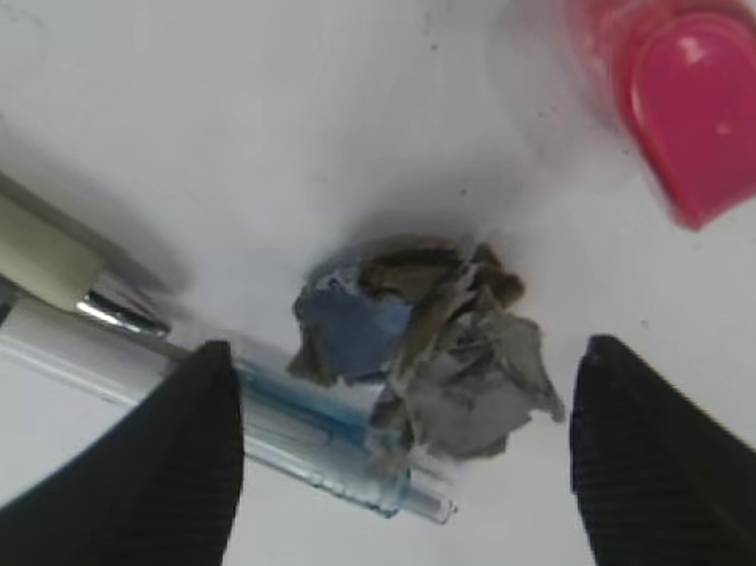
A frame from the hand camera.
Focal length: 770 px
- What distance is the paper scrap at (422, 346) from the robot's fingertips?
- 4 mm
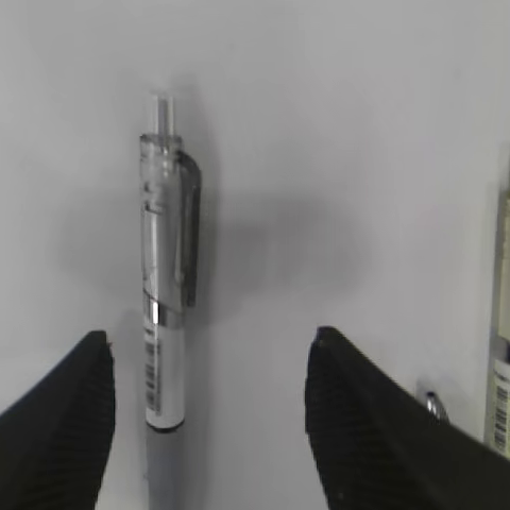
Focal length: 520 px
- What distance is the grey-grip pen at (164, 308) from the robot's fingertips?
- 26 mm
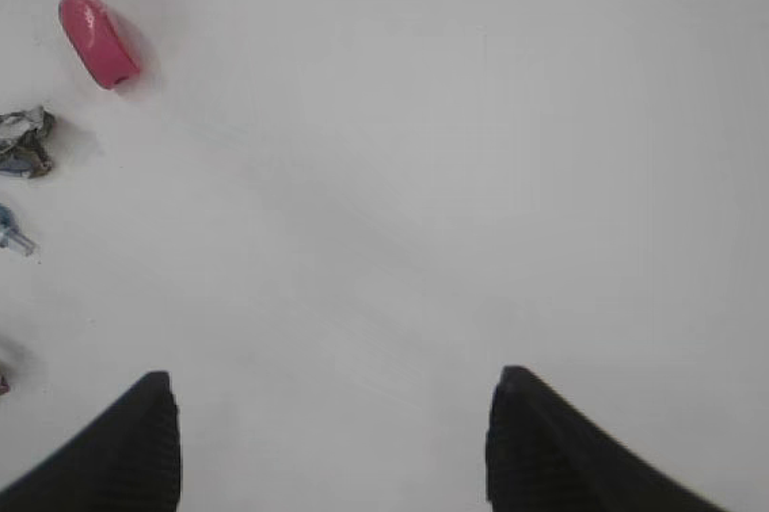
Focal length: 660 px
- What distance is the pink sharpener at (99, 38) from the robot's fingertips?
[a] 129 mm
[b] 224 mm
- b
